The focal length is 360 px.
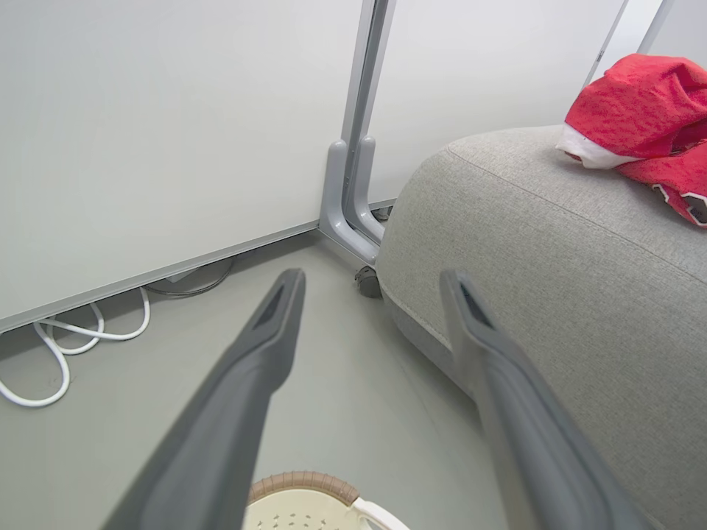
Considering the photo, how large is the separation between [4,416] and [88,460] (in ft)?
0.403

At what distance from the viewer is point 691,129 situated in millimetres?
302

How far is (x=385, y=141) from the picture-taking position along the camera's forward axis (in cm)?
72.5

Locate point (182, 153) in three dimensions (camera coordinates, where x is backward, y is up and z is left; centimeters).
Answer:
(-47.0, 14.3, 21.8)

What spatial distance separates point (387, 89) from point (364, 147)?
0.112 metres

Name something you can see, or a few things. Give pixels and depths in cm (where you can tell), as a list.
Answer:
- grey sofa (613, 308): 29.5 cm
- white cable (60, 347)
- red clothing (649, 103): 30.5 cm

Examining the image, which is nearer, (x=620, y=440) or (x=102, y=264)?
(x=620, y=440)

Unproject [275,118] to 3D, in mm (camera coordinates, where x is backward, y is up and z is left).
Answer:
(-530, 215, 114)

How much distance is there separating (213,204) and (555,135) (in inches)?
19.37

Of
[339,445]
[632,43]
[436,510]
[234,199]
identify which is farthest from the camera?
[632,43]

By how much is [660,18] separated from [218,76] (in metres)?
1.344

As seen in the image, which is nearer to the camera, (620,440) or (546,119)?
(620,440)

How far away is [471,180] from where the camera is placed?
15.35 inches

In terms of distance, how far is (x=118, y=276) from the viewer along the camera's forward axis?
1.666ft

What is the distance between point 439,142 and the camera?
0.846m

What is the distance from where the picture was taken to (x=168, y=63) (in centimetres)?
40.1

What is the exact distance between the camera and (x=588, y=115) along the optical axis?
0.339 meters

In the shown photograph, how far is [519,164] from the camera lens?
14.91 inches
